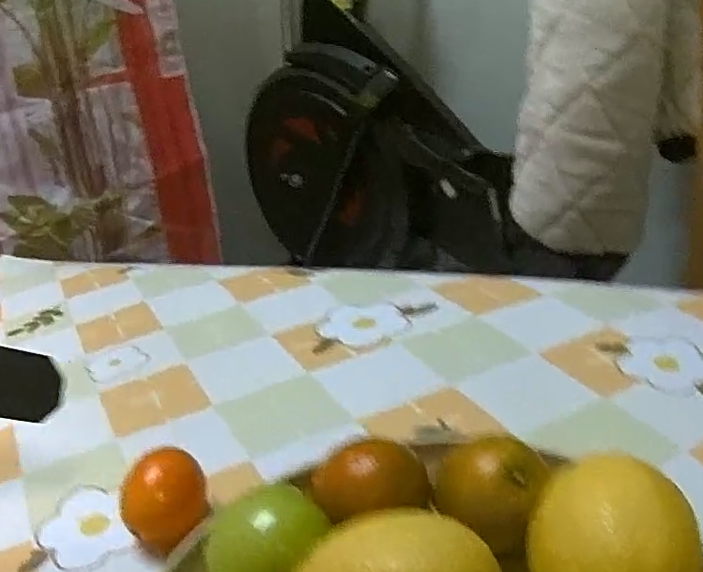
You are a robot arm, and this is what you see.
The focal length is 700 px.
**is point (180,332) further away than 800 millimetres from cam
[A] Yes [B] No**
B

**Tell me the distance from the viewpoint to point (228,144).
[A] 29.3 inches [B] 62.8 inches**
B

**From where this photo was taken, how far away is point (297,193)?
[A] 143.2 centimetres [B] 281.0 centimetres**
A

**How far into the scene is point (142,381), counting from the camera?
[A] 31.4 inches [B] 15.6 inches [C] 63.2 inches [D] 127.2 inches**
B

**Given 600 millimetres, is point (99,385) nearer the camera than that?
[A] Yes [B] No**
A

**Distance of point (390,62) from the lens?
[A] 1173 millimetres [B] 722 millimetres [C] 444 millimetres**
A

